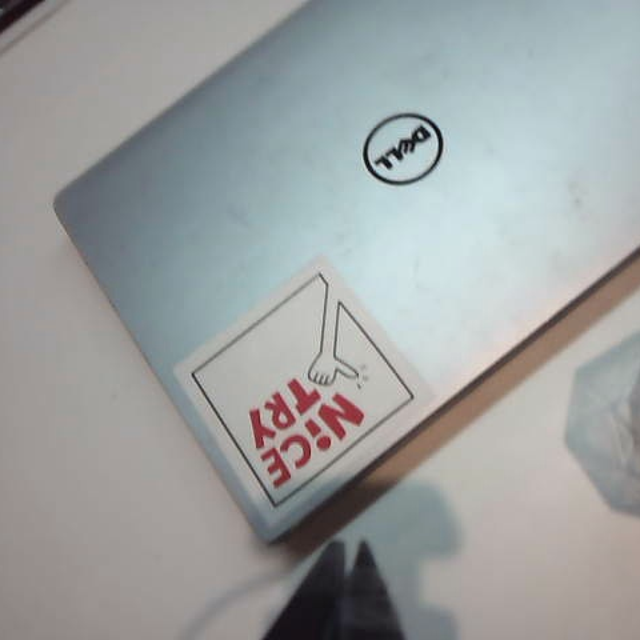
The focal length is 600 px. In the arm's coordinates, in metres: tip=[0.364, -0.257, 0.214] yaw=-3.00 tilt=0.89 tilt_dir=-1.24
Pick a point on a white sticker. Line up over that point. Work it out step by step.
White sticker: pixel (307, 379)
Where the gripper would land: (481, 558)
Error right in the picture: about -0.073 m
Error up in the picture: about 0.074 m
Picture right, in the arm's axes = (cos(yaw), sin(yaw)) = (cos(-3.00), sin(-3.00)) = (-0.990, -0.141)
Picture up, in the arm's axes = (-sin(yaw), cos(yaw)) = (0.141, -0.990)
Move = error right * picture right + error up * picture up = -0.073 * (-0.990, -0.141) + 0.074 * (0.141, -0.990) = (0.083, -0.063) m
Target = tip + move = (0.364, -0.257) + (0.083, -0.063) = (0.447, -0.320) m
Length of the move = sqrt(0.083^2 + (-0.063)^2) = 0.104 m
Lined up to begin with (within 0.02 m)? 0.104 >= 0.02, so no
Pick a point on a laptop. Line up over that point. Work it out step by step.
Laptop: pixel (395, 187)
Where the gripper would land: (481, 558)
Error right in the picture: about -0.034 m
Error up in the picture: about 0.167 m
Picture right, in the arm's axes = (cos(yaw), sin(yaw)) = (cos(-3.00), sin(-3.00)) = (-0.990, -0.141)
Picture up, in the arm's axes = (-sin(yaw), cos(yaw)) = (0.141, -0.990)
Move = error right * picture right + error up * picture up = -0.034 * (-0.990, -0.141) + 0.167 * (0.141, -0.990) = (0.057, -0.161) m
Target = tip + move = (0.364, -0.257) + (0.057, -0.161) = (0.421, -0.418) m
Length of the move = sqrt(0.057^2 + (-0.161)^2) = 0.171 m
Lined up to begin with (within 0.02 m)? 0.171 >= 0.02, so no
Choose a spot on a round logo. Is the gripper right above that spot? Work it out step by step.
Round logo: pixel (404, 146)
Where the gripper would land: (481, 558)
Error right in the picture: about -0.029 m
Error up in the picture: about 0.189 m
Picture right, in the arm's axes = (cos(yaw), sin(yaw)) = (cos(-3.00), sin(-3.00)) = (-0.990, -0.141)
Picture up, in the arm's axes = (-sin(yaw), cos(yaw)) = (0.141, -0.990)
Move = error right * picture right + error up * picture up = -0.029 * (-0.990, -0.141) + 0.189 * (0.141, -0.990) = (0.055, -0.183) m
Target = tip + move = (0.364, -0.257) + (0.055, -0.183) = (0.419, -0.440) m
Length of the move = sqrt(0.055^2 + (-0.183)^2) = 0.191 m
Lined up (within 0.02 m)? 0.191 >= 0.02, so no
